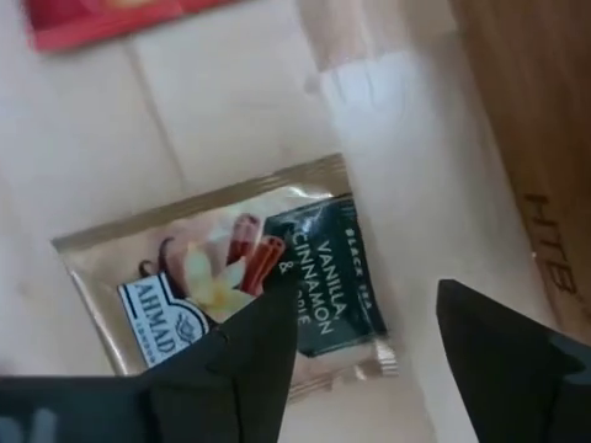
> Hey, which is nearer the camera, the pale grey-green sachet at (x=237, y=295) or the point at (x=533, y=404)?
Should be the point at (x=533, y=404).
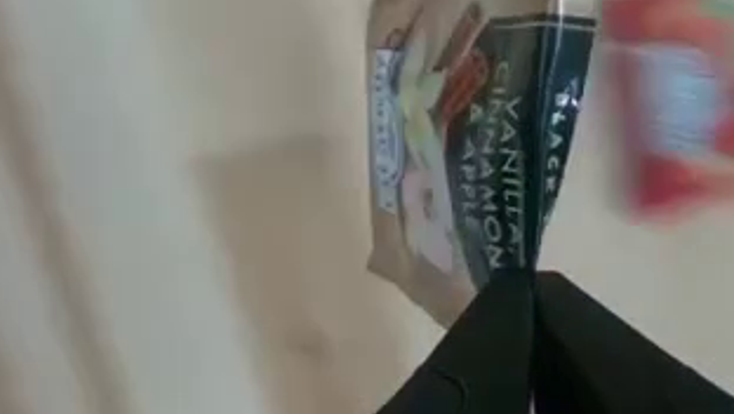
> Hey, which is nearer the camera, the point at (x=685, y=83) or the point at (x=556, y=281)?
Should be the point at (x=556, y=281).
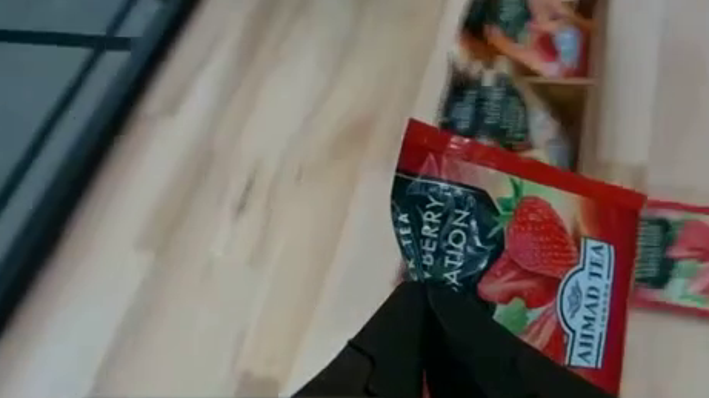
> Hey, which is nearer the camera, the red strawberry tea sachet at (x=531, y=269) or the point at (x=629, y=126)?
Should be the red strawberry tea sachet at (x=531, y=269).
